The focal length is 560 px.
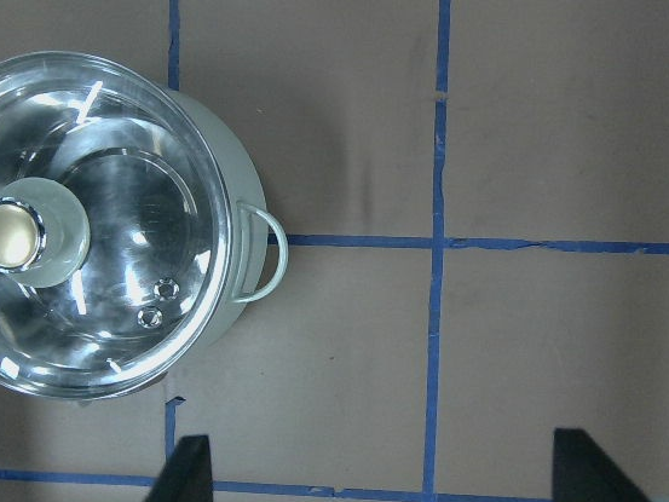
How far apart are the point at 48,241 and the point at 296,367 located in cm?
25.7

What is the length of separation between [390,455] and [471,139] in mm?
299

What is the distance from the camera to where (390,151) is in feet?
1.65

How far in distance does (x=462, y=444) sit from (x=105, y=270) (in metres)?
0.35

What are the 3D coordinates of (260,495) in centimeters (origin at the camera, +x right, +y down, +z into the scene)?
(-7.0, 23.3, 54.0)

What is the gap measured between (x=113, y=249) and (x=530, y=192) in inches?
14.00

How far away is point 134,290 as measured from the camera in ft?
1.45

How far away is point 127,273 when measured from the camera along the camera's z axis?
441 millimetres

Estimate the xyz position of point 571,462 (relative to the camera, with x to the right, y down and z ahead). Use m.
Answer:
(0.056, 0.050, 0.134)

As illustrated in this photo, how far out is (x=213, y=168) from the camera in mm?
392

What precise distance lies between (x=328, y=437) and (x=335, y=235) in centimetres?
19.0

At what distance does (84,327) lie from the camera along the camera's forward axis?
0.44 metres

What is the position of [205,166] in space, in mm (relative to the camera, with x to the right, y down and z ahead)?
(-90, -59, 392)

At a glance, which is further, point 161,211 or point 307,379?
point 307,379

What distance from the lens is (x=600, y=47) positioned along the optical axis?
48.4 cm

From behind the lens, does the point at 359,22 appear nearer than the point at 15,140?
No

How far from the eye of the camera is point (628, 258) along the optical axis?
1.630 ft

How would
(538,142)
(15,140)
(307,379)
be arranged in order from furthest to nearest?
1. (307,379)
2. (538,142)
3. (15,140)

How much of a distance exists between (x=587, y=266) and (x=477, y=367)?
0.13 metres

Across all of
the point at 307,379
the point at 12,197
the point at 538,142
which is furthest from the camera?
the point at 307,379

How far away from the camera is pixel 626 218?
1.622 ft

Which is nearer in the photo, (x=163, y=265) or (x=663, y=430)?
(x=163, y=265)

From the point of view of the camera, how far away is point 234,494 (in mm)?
542
